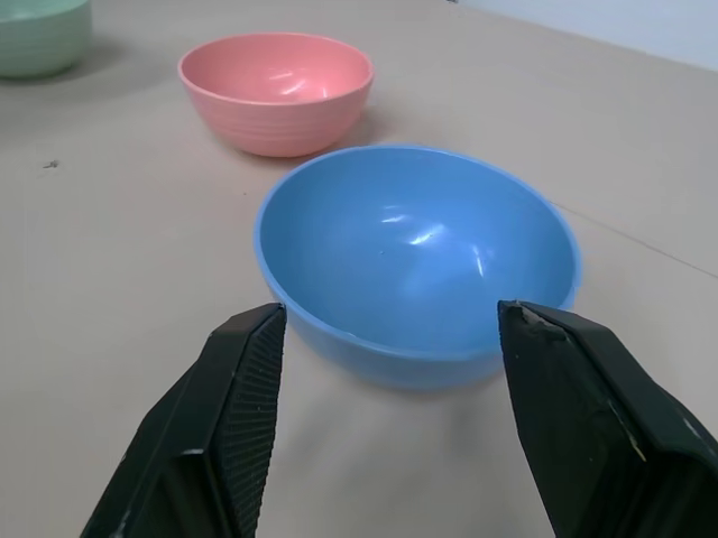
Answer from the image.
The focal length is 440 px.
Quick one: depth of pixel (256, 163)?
Pixel (256, 163) sits about 32.6 cm away.
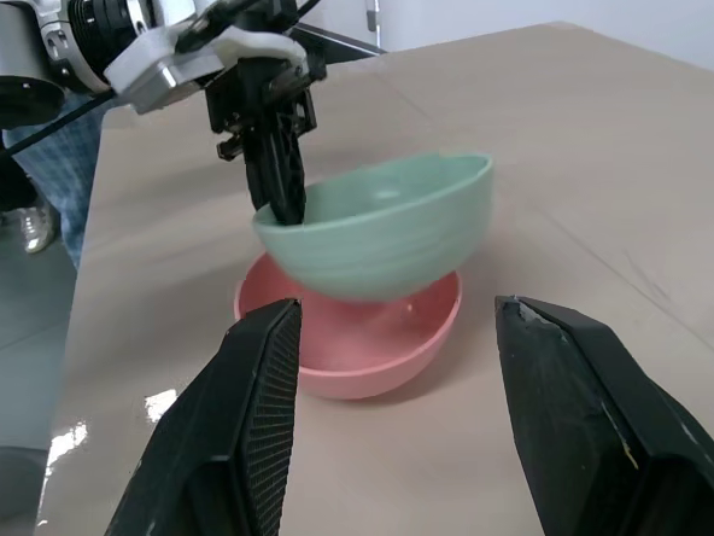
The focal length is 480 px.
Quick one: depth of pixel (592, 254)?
Pixel (592, 254) sits about 37.5 cm away.
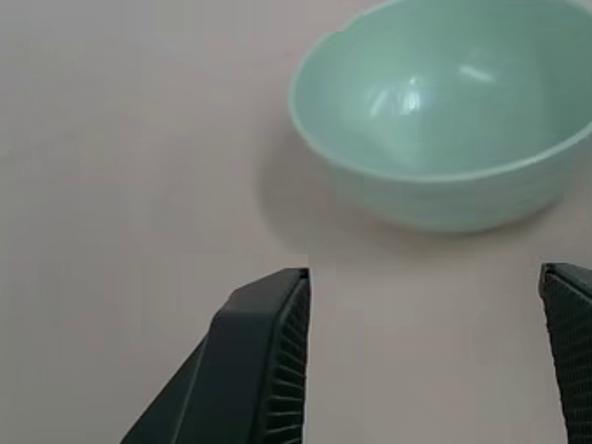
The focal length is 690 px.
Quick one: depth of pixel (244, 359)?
Pixel (244, 359) sits about 7.1 cm away.
